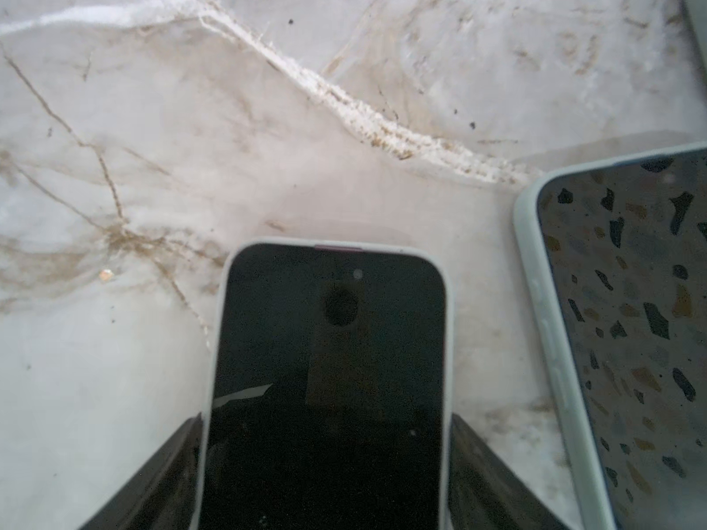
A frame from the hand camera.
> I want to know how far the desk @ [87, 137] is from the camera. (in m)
0.111 m.
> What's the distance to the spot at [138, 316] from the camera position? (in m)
0.102 m.
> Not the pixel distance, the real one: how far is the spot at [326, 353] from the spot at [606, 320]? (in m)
0.086 m.
